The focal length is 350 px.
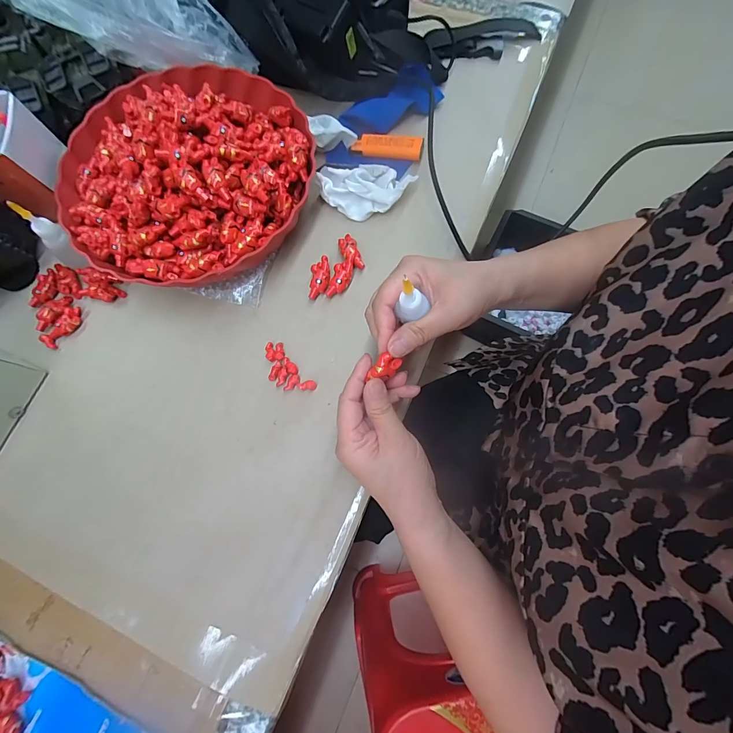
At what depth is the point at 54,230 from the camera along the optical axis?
1.075 feet

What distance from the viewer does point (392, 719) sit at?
1.565 feet

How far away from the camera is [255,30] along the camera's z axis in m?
0.357

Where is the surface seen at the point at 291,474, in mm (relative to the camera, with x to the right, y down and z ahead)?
(-66, 95, 306)

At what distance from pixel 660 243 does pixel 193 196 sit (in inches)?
14.24

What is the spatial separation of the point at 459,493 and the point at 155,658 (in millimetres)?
308

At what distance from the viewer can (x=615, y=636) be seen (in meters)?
0.167

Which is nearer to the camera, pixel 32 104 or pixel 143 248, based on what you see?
pixel 143 248

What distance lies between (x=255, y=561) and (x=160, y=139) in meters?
0.375

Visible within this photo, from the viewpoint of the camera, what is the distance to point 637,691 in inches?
5.90

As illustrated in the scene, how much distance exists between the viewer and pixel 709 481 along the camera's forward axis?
0.148 meters

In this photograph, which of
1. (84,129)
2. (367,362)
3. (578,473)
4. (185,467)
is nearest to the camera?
(578,473)

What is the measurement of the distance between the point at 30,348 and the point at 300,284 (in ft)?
0.938

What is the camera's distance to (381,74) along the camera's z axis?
40.4cm

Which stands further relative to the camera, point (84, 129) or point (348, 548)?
point (84, 129)

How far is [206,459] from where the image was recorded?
311 millimetres

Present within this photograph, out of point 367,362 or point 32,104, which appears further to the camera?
point 32,104

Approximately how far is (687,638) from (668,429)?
0.089 metres

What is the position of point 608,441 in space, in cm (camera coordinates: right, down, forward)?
(13.8, 4.3, 19.9)

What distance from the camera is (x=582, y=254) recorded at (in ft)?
0.986

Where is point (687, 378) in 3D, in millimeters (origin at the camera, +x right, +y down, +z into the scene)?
(166, 6, 181)

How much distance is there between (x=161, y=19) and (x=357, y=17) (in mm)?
198

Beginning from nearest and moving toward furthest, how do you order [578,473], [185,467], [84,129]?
[578,473]
[185,467]
[84,129]
